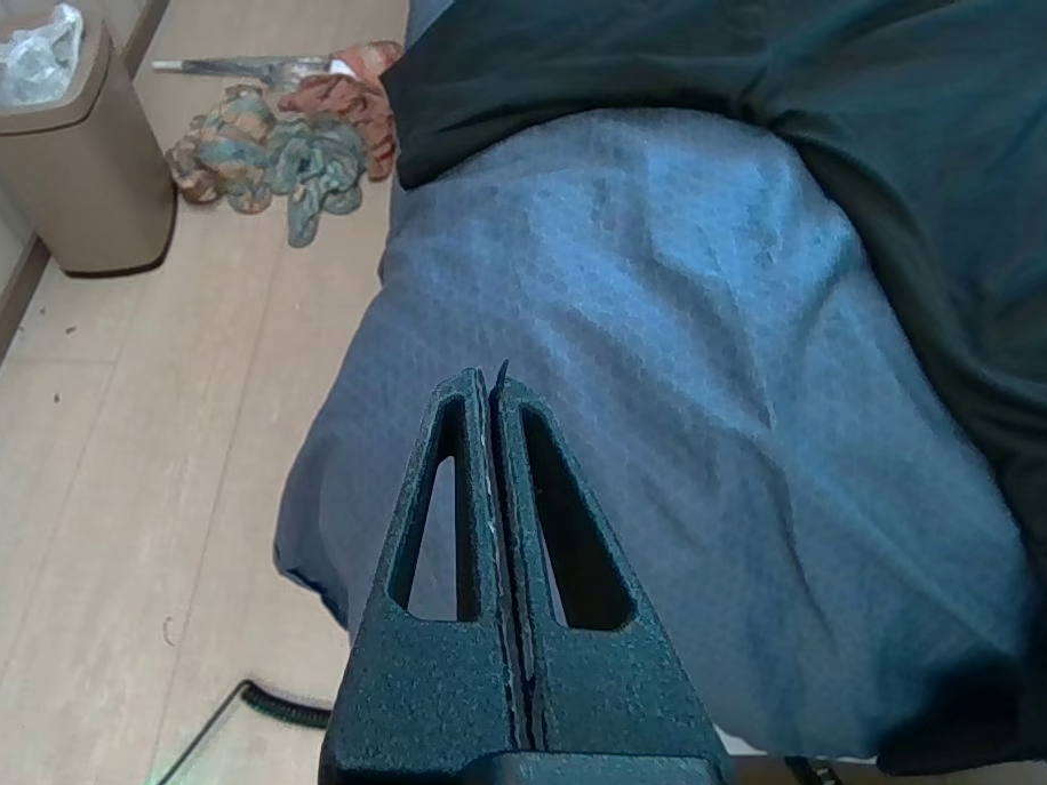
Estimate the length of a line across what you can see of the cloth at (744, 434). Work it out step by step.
Actual span ≈ 28.5 cm
Edge pixels: (361, 323), (1006, 510)
Span in pixels = √((1006 - 361)² + (510 - 323)²) = 672 px
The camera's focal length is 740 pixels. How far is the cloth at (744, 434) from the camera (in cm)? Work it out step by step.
Distance = focal length × actual span / span in pixels = 740 × 28.5 / 672 = 31.4 cm
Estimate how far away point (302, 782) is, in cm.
77.0
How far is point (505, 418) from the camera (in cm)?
10.8
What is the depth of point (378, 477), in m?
0.34
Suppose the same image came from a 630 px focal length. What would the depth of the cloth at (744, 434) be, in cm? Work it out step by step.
Distance = focal length × actual span / span in pixels = 630 × 28.5 / 672 = 26.7 cm
